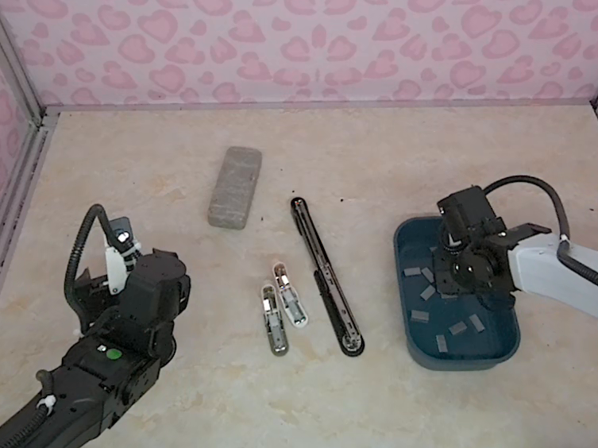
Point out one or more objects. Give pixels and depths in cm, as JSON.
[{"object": "grey stone block", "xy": [233, 197], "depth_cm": 105.1}]
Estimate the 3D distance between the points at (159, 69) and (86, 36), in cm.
14.9
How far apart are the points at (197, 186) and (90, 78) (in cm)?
33.7
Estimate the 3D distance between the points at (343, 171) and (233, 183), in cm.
21.1
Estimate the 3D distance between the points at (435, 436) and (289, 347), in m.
0.240
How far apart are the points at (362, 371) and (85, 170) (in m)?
0.632
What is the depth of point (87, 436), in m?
0.562
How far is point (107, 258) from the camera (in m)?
0.734
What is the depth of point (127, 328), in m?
0.643
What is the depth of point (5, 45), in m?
1.122
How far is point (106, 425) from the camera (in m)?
0.583
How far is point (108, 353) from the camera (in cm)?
61.4
